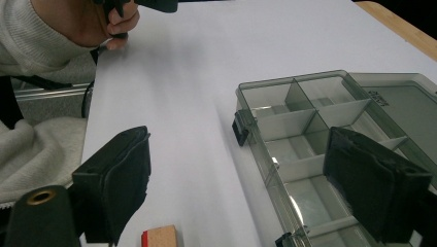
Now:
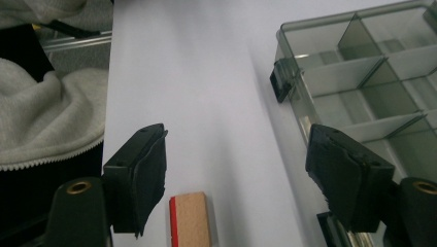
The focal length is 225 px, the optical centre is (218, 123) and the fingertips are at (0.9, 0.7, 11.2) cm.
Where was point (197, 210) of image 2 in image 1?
[168, 242]
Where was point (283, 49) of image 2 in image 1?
[241, 103]
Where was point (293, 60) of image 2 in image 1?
[249, 111]
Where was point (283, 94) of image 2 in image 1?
[243, 138]
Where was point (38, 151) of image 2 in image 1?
[6, 195]
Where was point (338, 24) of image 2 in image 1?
[282, 85]
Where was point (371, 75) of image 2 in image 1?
[309, 124]
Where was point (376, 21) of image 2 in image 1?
[308, 84]
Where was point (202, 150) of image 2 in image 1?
[173, 188]
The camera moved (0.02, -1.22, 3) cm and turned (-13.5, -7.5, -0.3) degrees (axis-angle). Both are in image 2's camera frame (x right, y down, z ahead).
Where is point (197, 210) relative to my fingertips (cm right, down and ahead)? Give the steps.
Match in image 1: (168, 242)
Lens distortion: small
With the camera's turn undone = (168, 242) rotated by (13.5, 7.5, 0.3) degrees = (201, 179)
Parallax in y = 179 − 210 = -31 px
Pixels from centre = 179 − 123 = 56 px
Depth = (focal length × move down − pixels from centre × move ahead) ÷ parallax = (225 × (-1.22) − 56 × 3) ÷ (-31) = (-274.5 − 168) ÷ (-31) = -442.5 ÷ (-31) = 14.3 cm
Right of the camera = (x − centre x) × depth ÷ focal length = (197 − 218) × 14.3 ÷ 225 = -1.3 cm
Down from the camera = (y − centre y) × depth ÷ focal length = (210 − 123) × 14.3 ÷ 225 = 5.5 cm
Offset = (right, down, depth) − fingertips = (-1.3, 5.5, 14.3) − (0.9, 0.7, 11.2) = (-2.2, 4.8, 3.1) cm
Between the fingers? no
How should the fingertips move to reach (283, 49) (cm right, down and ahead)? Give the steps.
Match in image 1: (241, 103)
Lens distortion: small
With the camera's turn undone = (241, 103) rotated by (13.5, 7.5, 0.3) degrees = (274, 46)
Parallax in x = 274 − 283 = -9 px, too small to triangulate
Depth by eye ≈ 17.7 cm
Right of the camera = (x − centre x) × depth ÷ focal length = (283 − 218) × 17.7 ÷ 225 = 5.1 cm
Down from the camera = (y − centre y) × depth ÷ focal length = (49 − 123) × 17.7 ÷ 225 = -5.8 cm
Offset = (right, down, depth) − fingertips = (5.1, -5.8, 17.7) − (0.9, 0.7, 11.2) = (4.2, -6.5, 6.5) cm
Between the fingers? no
